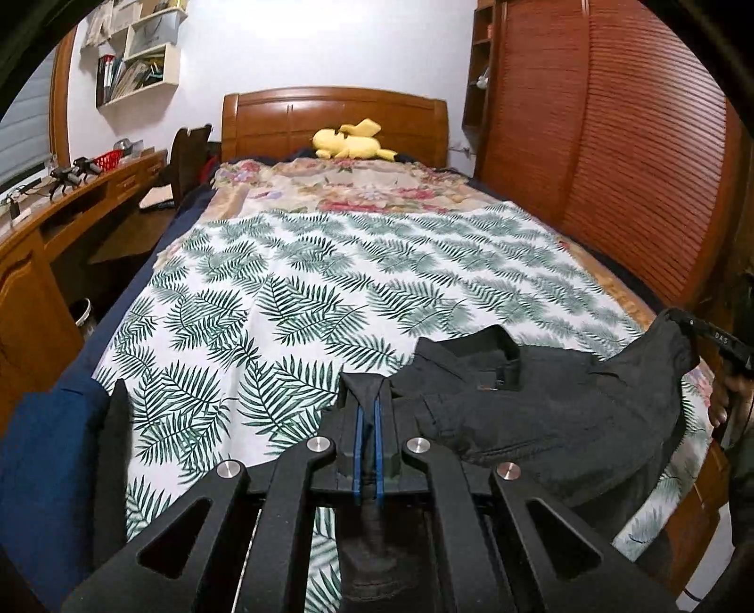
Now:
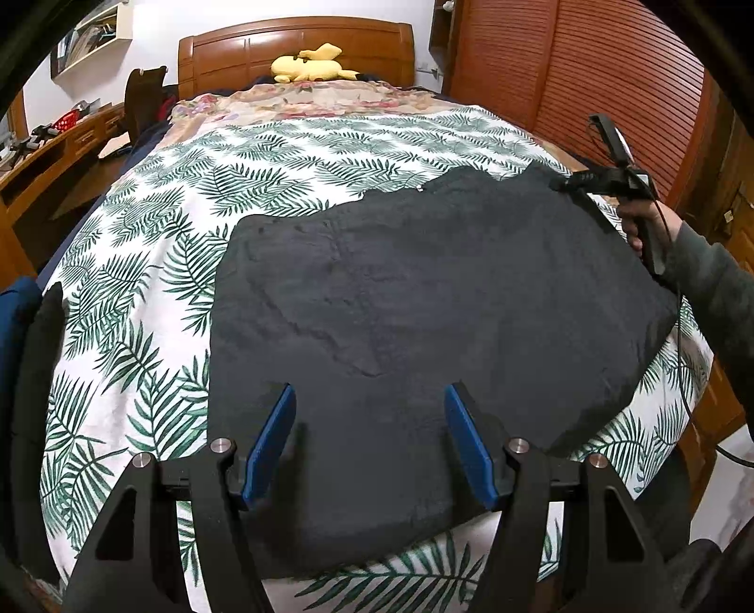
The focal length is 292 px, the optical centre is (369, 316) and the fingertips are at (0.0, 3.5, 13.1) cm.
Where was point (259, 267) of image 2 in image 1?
[338, 417]
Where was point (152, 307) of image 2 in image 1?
[236, 441]
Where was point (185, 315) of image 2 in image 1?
[267, 450]
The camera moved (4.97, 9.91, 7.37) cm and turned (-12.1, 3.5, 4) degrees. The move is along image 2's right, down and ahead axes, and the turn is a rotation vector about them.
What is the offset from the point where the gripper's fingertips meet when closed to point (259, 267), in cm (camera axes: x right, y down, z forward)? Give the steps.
Same point in image 1: (338, 417)
Lens distortion: too large to triangulate
Estimated depth ≈ 22.5 cm
Right of the camera ≈ -9.0 cm
Down from the camera ≈ -4.0 cm
Offset = (right, down, depth) − fingertips = (-9.0, -4.0, 22.5) − (0.0, 3.5, 13.1) = (-9.0, -7.5, 9.4) cm
Between the fingers? no
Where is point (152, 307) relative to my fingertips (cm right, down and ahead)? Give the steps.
Same point in image 1: (236, 441)
Lens distortion: too large to triangulate
Estimated depth ≈ 22.7 cm
Right of the camera ≈ -21.1 cm
Down from the camera ≈ -0.9 cm
Offset = (right, down, depth) − fingertips = (-21.1, -0.9, 22.7) − (0.0, 3.5, 13.1) = (-21.1, -4.4, 9.6) cm
Between the fingers? no
